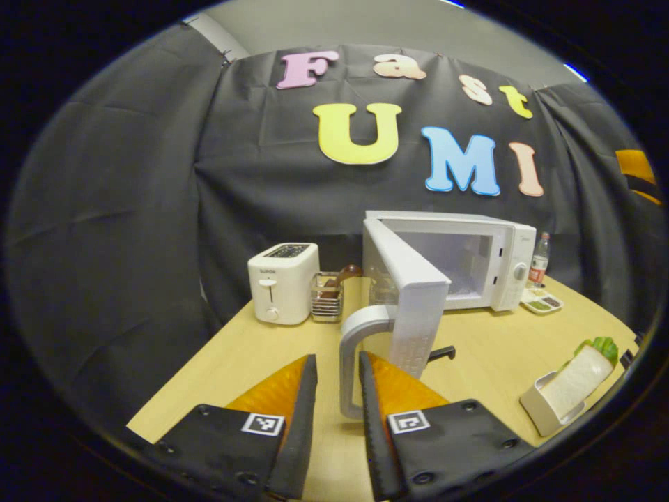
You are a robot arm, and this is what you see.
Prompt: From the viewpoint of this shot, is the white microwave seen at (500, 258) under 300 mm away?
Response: no

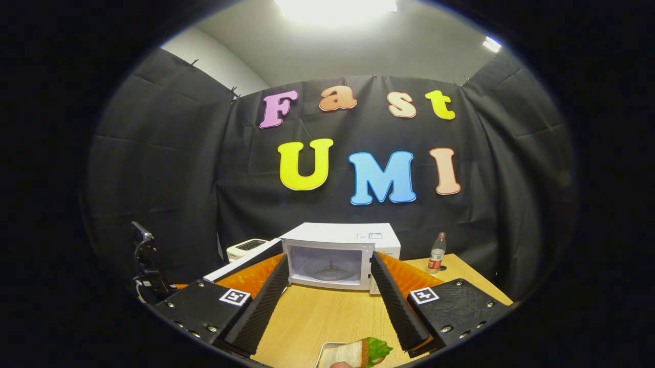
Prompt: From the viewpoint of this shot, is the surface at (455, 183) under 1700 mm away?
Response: yes

